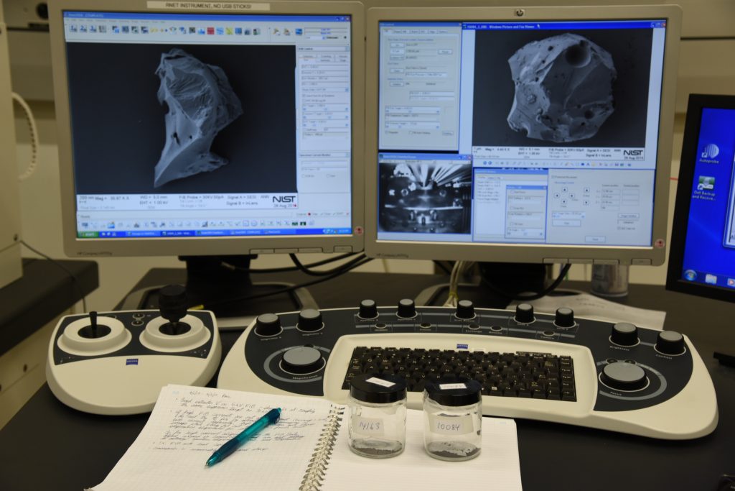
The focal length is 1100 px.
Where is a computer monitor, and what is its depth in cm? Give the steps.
Position in the image: (520, 134)
Endpoints: (365, 141), (672, 125)
Apparent size = sqrt((672 - 365)^2 + (141 - 125)^2) = 307 px
True size ≈ 39.5 cm
Depth = focal length * true size / apparent size = 1100 * 39.5 / 307 = 141.5 cm
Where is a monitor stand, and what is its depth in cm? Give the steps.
Position in the image: (227, 287)
Endpoints: (130, 294), (312, 297)
Apparent size = sqrt((312 - 130)^2 + (297 - 294)^2) = 182 px
True size ≈ 25.9 cm
Depth = focal length * true size / apparent size = 1100 * 25.9 / 182 = 156.5 cm
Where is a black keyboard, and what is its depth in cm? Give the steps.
Position in the image: (471, 366)
Endpoints: (350, 359), (573, 379)
Apparent size = sqrt((573 - 350)^2 + (379 - 359)^2) = 224 px
True size ≈ 25.7 cm
Depth = focal length * true size / apparent size = 1100 * 25.7 / 224 = 126.2 cm
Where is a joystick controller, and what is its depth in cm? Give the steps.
Position in the image: (131, 356)
Endpoints: (47, 376), (218, 333)
Apparent size = sqrt((218 - 47)^2 + (376 - 333)^2) = 176 px
True size ≈ 20.7 cm
Depth = focal length * true size / apparent size = 1100 * 20.7 / 176 = 129.4 cm
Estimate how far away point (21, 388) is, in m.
1.63
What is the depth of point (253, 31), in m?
1.42
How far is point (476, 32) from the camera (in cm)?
140.5
